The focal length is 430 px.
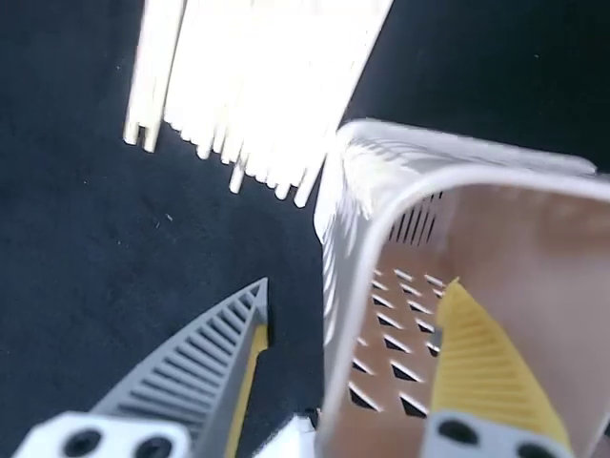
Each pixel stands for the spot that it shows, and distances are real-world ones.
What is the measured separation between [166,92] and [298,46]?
70 mm

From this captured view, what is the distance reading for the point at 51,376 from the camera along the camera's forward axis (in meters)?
0.277

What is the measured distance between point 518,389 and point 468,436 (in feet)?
0.065

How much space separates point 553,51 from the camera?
21.1 cm

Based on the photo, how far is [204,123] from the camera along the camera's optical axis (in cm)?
22.3

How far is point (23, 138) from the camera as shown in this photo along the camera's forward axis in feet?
0.763

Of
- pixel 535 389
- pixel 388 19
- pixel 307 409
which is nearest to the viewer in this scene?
pixel 535 389

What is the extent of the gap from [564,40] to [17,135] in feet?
0.928

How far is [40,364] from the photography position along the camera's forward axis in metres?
0.274

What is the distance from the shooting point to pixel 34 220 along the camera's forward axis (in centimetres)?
24.6

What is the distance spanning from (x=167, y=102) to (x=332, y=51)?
0.283ft

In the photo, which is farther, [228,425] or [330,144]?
[330,144]

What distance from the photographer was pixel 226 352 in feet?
0.324

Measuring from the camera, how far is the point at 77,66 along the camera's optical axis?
221 millimetres

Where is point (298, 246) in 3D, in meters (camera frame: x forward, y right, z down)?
(0.245, 0.002, 0.013)

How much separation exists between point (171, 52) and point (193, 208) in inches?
3.15

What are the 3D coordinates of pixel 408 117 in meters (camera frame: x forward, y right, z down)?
(0.223, 0.058, -0.054)

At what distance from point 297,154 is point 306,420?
165mm

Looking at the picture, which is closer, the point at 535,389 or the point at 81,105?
the point at 535,389

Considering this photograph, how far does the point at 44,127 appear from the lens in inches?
9.08

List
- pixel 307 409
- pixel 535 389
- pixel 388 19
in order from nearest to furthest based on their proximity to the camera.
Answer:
1. pixel 535 389
2. pixel 388 19
3. pixel 307 409

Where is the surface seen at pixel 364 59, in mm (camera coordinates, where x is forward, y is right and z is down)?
(211, 34, -80)
